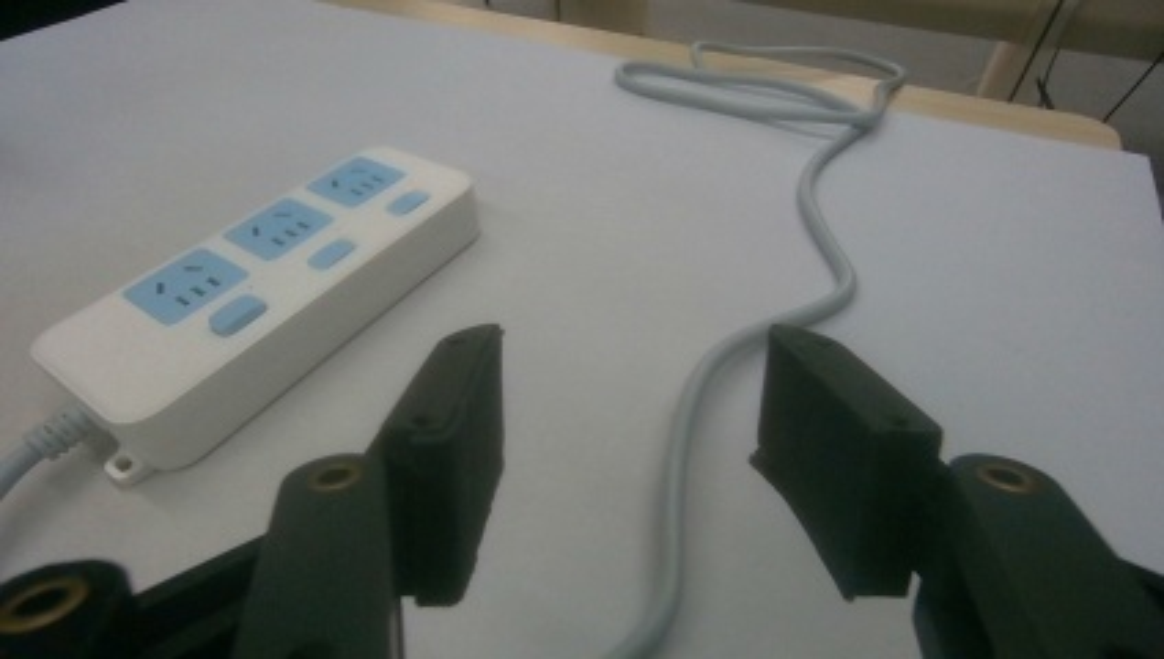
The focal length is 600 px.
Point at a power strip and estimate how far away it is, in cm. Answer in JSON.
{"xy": [182, 350], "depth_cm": 20.0}
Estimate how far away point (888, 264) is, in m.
0.267
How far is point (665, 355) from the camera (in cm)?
23.3
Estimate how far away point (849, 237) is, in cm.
28.1
